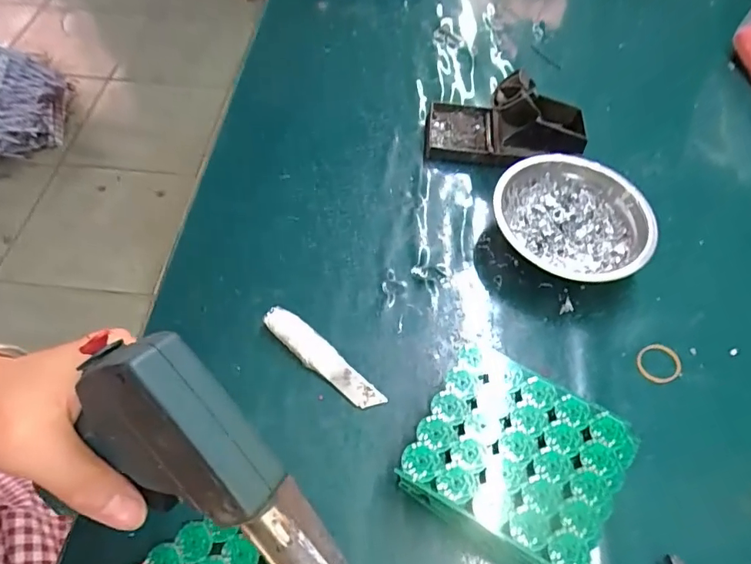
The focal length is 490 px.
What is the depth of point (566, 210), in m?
0.398
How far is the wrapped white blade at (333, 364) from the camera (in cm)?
35.8
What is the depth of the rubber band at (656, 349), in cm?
36.8
